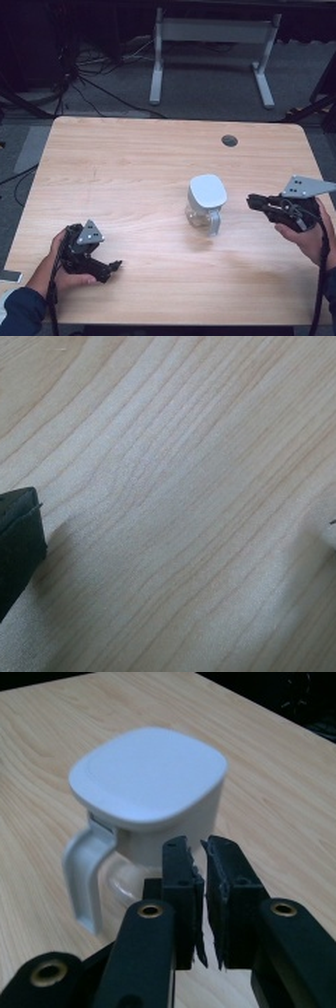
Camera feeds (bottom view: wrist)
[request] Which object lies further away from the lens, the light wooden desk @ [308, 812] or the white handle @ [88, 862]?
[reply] The light wooden desk
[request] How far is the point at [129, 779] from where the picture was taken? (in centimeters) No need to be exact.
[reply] Around 17 cm
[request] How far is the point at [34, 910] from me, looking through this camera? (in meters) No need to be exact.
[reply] Around 0.24 m
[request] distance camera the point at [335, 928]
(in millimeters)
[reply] Around 235 mm
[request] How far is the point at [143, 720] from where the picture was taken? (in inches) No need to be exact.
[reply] Around 18 in
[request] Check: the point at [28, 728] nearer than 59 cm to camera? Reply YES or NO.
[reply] YES
